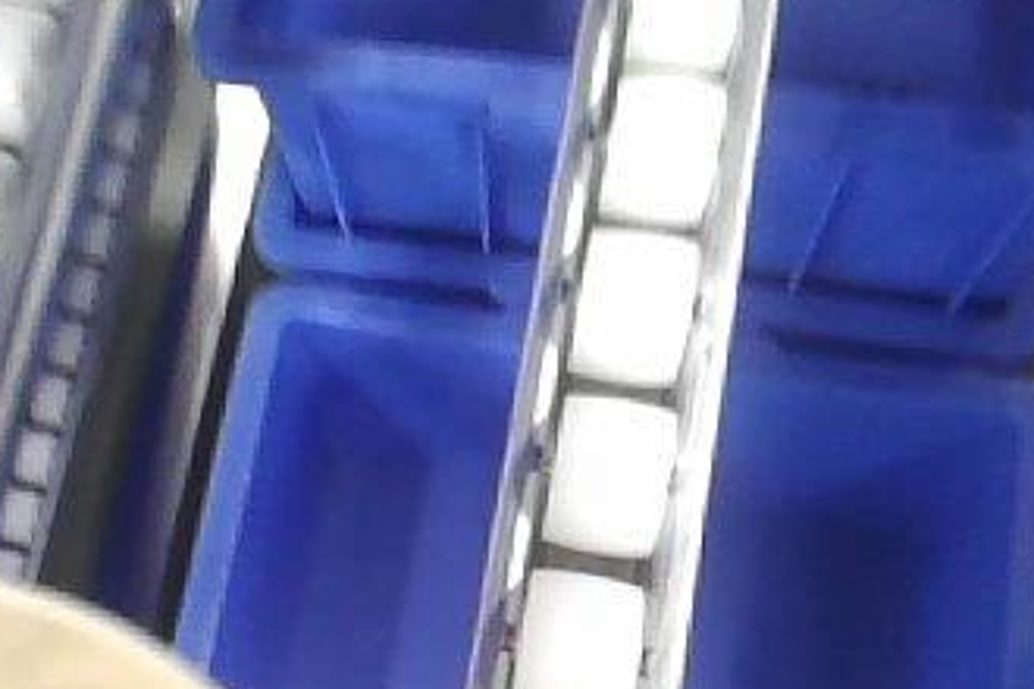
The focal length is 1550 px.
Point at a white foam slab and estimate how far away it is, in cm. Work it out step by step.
Location: (578, 652)
Opposite edges: (519, 645), (640, 665)
Apparent size = √((640 - 519)² + (665 - 645)²) = 123 px
Real size ≈ 2.2 cm
Distance = focal length × real size / apparent size = 1550 × 2.2 / 123 = 27.7 cm
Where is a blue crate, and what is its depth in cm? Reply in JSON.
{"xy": [885, 518], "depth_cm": 74.8}
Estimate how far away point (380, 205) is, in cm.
69.0
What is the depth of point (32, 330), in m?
0.328
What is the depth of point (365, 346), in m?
0.729
